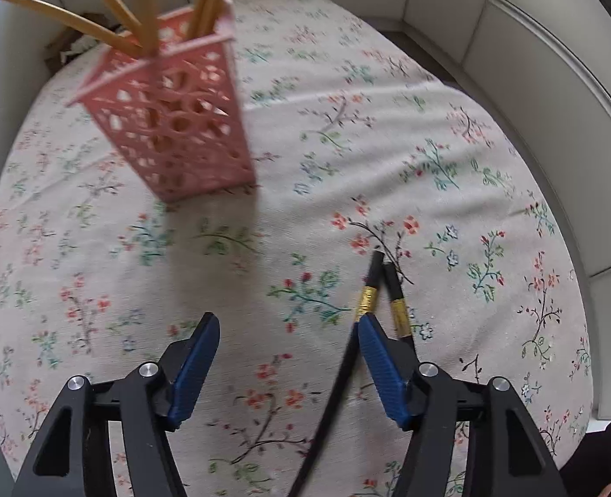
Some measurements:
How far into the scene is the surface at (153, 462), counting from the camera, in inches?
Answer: Somewhere near 1.5 inches.
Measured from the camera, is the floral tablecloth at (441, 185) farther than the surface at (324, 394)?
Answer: yes
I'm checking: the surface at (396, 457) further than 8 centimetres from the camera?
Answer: yes
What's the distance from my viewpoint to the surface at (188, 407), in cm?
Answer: Around 6.9 centimetres.
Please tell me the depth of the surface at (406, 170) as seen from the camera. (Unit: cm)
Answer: Maybe 17.5 centimetres.
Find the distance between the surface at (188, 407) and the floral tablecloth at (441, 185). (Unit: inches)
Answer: Around 7.7 inches.
